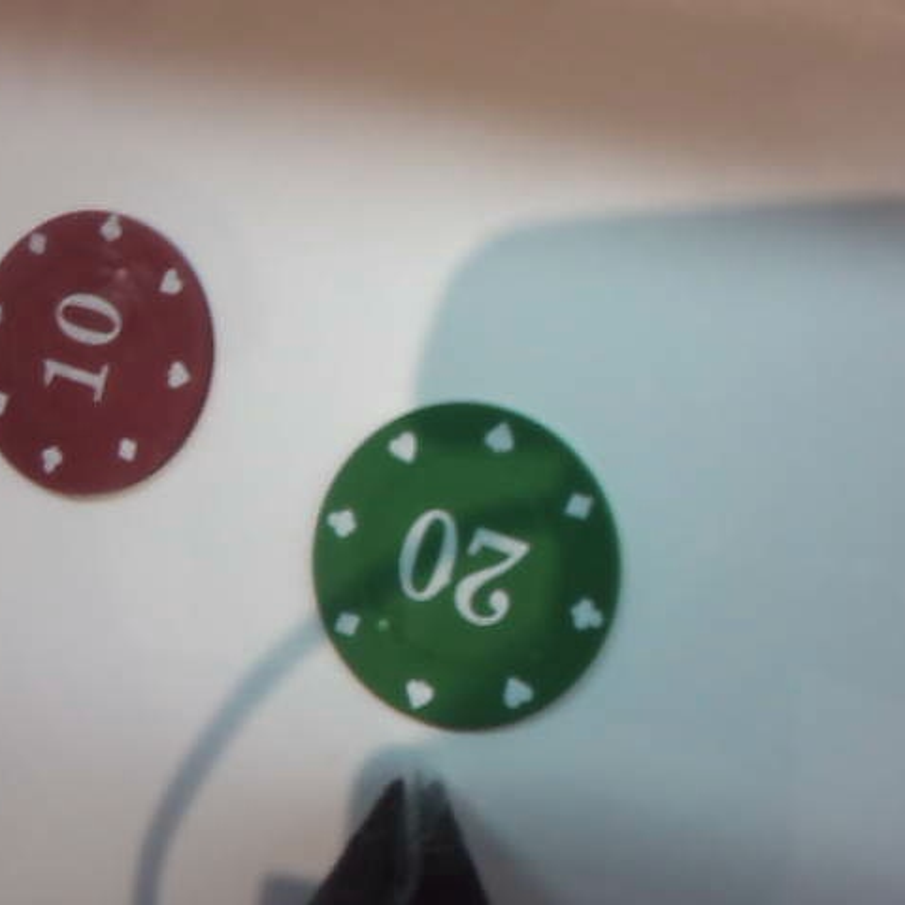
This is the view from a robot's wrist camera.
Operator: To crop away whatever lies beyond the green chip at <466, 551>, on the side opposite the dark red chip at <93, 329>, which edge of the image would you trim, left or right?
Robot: right
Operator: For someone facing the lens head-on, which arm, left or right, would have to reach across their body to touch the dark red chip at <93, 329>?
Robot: left
